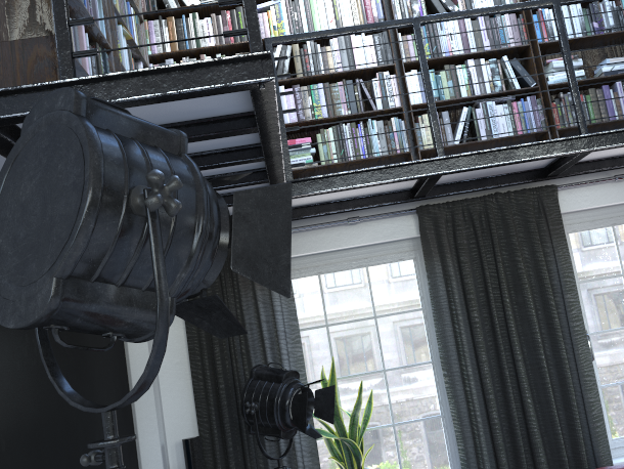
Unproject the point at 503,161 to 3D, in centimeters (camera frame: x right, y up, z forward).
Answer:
(107, 41, 500)

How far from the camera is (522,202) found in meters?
5.81

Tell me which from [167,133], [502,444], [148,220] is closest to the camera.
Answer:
[148,220]

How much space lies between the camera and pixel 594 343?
5.95m

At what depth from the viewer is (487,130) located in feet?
18.7

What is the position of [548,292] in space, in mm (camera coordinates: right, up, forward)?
(1497, -365, 5701)

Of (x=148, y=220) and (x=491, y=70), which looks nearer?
(x=148, y=220)

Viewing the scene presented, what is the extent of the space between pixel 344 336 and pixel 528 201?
148 cm

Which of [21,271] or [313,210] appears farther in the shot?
[313,210]

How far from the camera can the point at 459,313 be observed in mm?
5693

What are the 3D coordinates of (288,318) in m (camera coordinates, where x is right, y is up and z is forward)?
(-0.14, -0.52, 5.69)

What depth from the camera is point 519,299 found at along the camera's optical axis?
18.8 ft

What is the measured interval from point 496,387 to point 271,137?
114 inches

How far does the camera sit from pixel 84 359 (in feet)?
14.5

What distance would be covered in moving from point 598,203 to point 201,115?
3.50 m

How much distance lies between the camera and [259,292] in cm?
574

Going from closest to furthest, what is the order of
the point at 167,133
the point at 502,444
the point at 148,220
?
the point at 148,220
the point at 167,133
the point at 502,444

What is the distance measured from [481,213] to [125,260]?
182 inches

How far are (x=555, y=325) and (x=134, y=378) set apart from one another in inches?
102

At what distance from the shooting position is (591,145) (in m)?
5.02

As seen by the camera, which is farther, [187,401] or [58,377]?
[187,401]

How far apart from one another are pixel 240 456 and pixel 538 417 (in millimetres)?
1844

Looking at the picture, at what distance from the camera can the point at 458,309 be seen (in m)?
5.70
